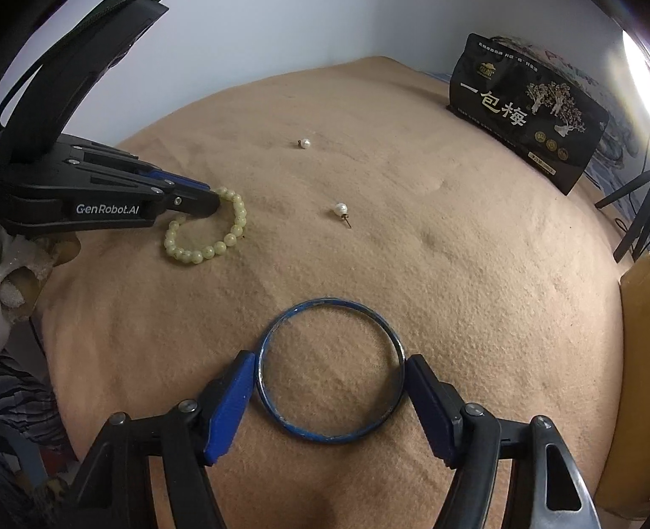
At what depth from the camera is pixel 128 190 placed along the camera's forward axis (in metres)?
0.081

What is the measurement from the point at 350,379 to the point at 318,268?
61mm

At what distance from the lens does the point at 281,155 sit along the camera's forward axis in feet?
0.672

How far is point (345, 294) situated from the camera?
0.436 feet

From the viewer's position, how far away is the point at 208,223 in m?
0.160

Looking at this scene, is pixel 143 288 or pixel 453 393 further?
pixel 143 288

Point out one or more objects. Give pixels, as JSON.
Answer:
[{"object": "thin blue bangle", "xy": [330, 368]}]

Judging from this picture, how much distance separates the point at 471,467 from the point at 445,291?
0.341 ft

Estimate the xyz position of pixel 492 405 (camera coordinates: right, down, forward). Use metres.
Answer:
(0.084, 0.068, 0.096)

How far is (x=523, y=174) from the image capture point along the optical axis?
23.1cm

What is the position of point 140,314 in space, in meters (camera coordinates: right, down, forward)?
(-0.106, 0.026, 0.121)

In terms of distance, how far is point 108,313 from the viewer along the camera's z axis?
11.9 cm

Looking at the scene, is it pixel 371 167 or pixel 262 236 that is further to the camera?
pixel 371 167

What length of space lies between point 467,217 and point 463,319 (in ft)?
0.280

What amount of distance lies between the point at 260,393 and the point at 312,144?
20.0cm

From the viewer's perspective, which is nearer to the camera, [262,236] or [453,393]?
[453,393]

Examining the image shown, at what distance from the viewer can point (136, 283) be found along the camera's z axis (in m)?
0.132

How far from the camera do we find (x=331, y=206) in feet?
0.555
